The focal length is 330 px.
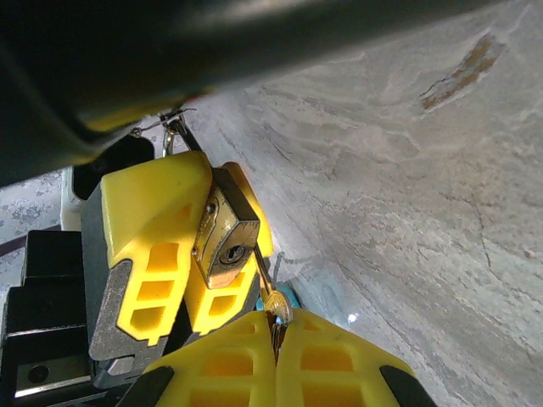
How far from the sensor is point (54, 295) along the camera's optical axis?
0.13m

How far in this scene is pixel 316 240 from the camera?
8.22 inches

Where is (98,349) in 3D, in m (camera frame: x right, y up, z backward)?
(-0.055, -0.047, -0.105)

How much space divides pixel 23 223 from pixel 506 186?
78.4cm

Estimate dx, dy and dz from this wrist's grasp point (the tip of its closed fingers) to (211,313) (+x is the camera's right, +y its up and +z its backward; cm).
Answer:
(-2.4, -0.6, -3.2)

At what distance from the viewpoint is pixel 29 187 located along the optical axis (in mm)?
635

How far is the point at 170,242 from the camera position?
0.10 meters

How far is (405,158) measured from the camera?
0.326 ft

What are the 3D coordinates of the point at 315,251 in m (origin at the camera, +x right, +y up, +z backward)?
(0.028, -0.031, -0.219)

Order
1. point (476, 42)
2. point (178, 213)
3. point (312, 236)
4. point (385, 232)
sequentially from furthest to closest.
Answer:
point (312, 236) > point (385, 232) > point (178, 213) > point (476, 42)

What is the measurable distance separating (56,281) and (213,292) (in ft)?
0.22

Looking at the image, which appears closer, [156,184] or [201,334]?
[156,184]

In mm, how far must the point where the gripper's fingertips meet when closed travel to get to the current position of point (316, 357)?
23

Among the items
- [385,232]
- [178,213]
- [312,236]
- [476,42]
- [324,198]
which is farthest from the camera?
[312,236]

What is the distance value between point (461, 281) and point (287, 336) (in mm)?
57

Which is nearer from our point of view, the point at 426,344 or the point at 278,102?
the point at 426,344

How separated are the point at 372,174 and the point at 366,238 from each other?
0.117ft

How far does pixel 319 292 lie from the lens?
25.0 cm

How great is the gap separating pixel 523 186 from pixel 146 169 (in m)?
0.10

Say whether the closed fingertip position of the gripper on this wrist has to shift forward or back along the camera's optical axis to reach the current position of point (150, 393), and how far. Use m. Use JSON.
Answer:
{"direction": "back", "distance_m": 0.038}

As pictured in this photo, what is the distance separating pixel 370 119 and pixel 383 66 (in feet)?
0.06

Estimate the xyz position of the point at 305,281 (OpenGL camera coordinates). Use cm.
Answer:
(2.7, -6.5, -28.0)

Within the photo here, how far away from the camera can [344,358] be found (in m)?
0.07

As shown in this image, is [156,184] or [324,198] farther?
[324,198]

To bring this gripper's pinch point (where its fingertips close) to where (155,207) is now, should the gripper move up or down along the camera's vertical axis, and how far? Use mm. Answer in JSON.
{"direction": "up", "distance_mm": 34}

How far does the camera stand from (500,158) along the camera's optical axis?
0.07m

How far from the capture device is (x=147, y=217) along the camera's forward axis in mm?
95
